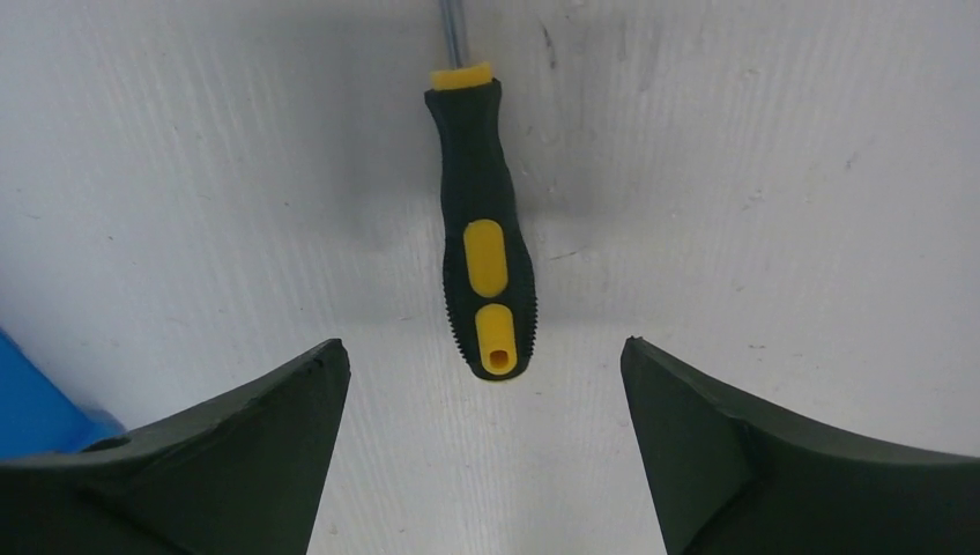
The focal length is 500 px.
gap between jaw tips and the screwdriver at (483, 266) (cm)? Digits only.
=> 2.3
